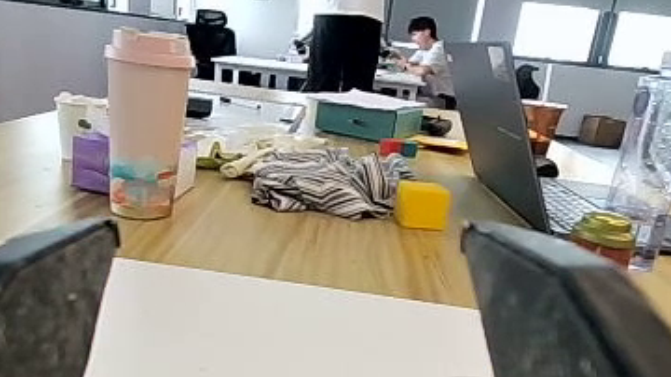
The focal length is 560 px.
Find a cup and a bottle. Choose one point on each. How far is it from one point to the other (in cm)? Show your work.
Cup: at (150, 64), depth ≈ 48.9 cm
Bottle: at (666, 101), depth ≈ 54.9 cm
Offset across the image ≈ 48.9 cm
Depth offset = 54.9 - 48.9 = 6.0 cm
Straight-line distance = sqrt(offset across the image^2 + depth offset^2) = sqrt(48.9^2 + 6.0^2) = 49.3 cm
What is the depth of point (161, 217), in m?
0.533
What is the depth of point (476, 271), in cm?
9.0
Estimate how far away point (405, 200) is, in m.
0.597
